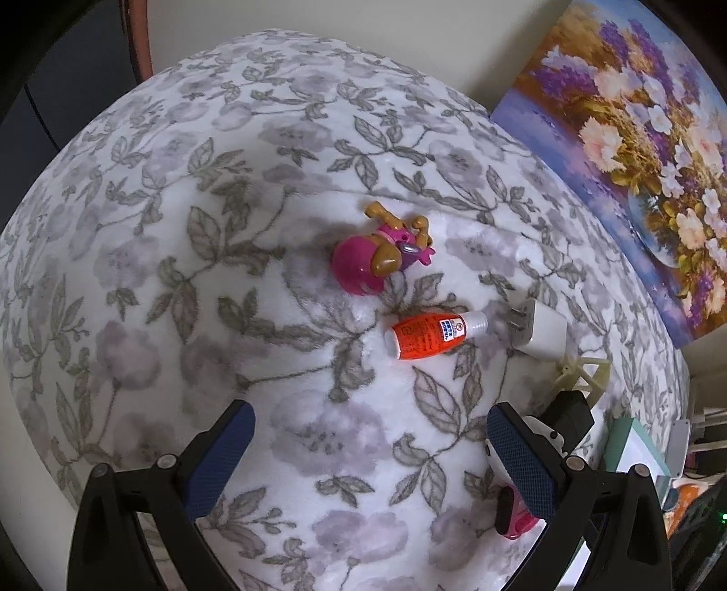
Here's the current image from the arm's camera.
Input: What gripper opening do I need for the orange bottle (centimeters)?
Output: 2.5cm
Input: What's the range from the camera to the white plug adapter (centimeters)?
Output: 18.6cm
